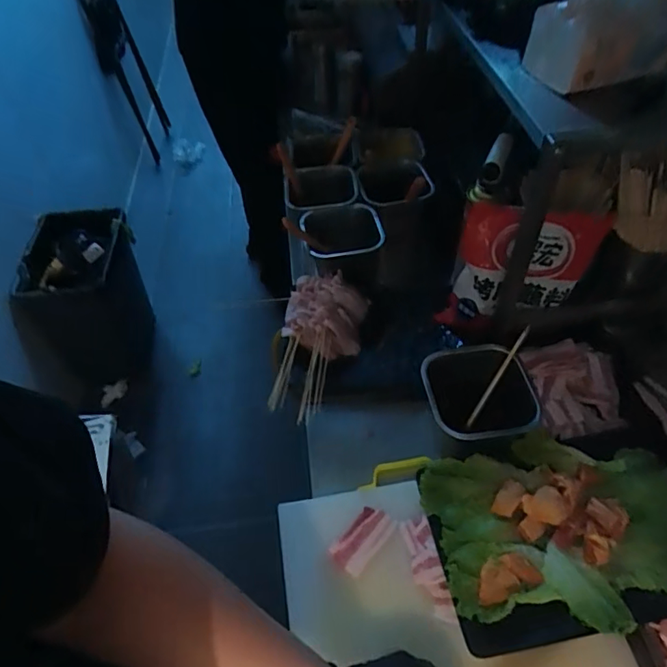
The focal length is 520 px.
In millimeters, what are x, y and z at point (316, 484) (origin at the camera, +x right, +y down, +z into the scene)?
(-23, 209, 712)

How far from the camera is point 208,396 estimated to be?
5.578ft

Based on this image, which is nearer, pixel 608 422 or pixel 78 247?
pixel 608 422

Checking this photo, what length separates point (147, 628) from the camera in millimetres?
367

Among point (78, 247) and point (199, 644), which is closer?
point (199, 644)

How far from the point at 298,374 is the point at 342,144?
50.5 cm

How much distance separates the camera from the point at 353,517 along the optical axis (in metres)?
0.625

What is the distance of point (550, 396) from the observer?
704 millimetres

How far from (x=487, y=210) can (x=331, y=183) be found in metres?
0.435

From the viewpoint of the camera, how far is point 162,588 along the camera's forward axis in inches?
14.66

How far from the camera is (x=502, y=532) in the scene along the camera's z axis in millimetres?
569

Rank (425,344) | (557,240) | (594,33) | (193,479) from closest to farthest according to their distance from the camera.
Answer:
(594,33) < (557,240) < (425,344) < (193,479)

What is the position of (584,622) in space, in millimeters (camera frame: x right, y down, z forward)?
(244, 280, 501)

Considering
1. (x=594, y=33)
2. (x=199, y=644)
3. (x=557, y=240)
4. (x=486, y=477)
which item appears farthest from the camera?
(x=557, y=240)

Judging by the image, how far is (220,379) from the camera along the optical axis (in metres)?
1.756

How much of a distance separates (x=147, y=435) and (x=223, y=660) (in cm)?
127.1

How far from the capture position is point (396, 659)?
0.474m

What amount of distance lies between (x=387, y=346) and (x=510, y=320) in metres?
0.186

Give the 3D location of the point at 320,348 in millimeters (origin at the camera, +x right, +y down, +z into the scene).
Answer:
(-19, 21, 752)

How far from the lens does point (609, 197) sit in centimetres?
70.0

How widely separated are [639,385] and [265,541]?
0.987 metres

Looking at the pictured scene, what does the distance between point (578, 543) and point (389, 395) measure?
0.306 meters

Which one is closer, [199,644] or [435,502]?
[199,644]
